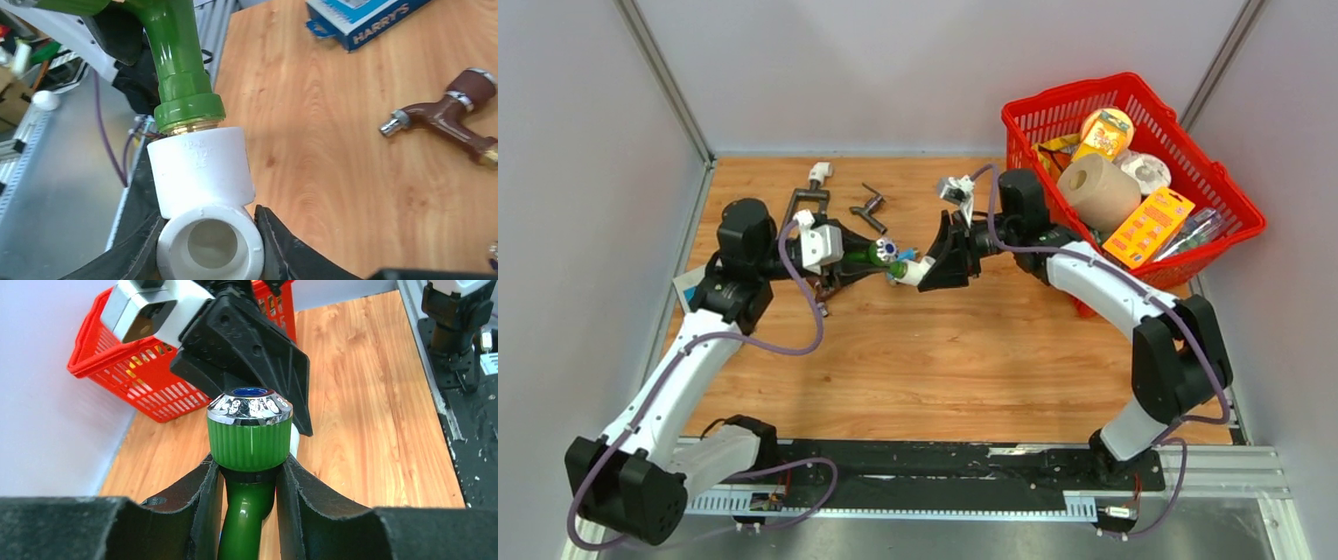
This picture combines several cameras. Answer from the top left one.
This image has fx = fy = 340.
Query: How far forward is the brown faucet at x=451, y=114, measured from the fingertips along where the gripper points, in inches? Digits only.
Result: 7
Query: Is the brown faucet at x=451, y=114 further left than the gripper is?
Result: Nope
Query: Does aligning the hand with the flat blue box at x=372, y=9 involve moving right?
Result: Yep
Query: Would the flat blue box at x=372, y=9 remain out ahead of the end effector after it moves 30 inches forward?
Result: Nope
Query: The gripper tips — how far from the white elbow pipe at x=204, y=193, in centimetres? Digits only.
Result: 3
